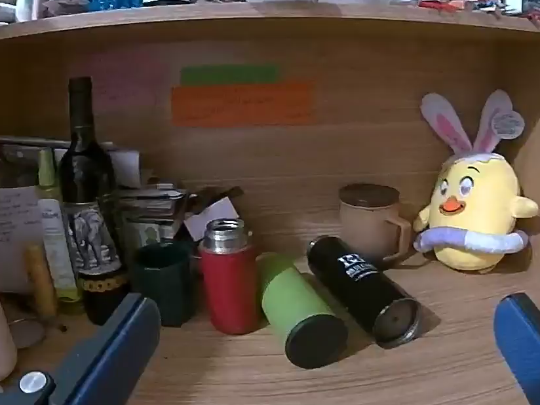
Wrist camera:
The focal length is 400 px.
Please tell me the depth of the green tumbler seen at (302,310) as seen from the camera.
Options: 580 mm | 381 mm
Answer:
381 mm
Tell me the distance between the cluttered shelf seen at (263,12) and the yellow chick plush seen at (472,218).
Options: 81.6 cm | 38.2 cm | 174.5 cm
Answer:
38.2 cm
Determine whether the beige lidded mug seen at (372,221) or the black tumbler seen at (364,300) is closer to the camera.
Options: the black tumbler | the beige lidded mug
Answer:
the black tumbler
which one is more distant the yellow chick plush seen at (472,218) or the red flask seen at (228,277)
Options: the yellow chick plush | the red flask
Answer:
the yellow chick plush
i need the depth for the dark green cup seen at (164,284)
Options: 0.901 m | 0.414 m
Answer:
0.414 m
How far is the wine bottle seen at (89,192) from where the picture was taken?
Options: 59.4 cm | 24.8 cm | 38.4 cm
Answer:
38.4 cm
